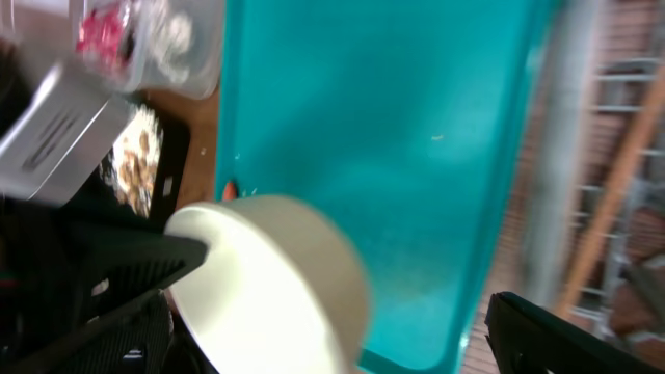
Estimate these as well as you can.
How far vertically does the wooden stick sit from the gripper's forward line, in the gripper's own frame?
Up 2.1 cm.
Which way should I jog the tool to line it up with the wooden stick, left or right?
Right.
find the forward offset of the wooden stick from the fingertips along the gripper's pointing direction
12.8 cm.
